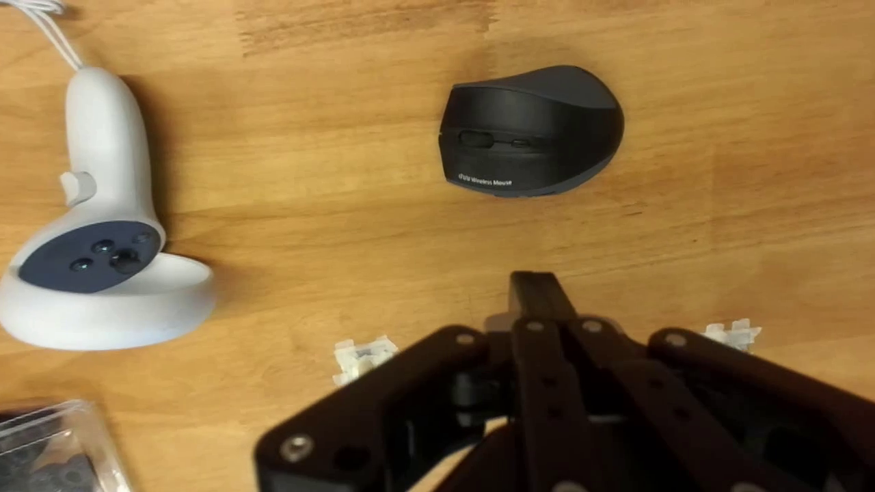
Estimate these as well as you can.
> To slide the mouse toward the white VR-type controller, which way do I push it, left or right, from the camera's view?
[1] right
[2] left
[2] left
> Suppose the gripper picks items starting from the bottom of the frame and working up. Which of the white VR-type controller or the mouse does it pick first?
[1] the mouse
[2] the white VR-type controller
[2] the white VR-type controller
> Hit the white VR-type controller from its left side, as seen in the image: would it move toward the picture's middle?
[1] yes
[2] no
[1] yes
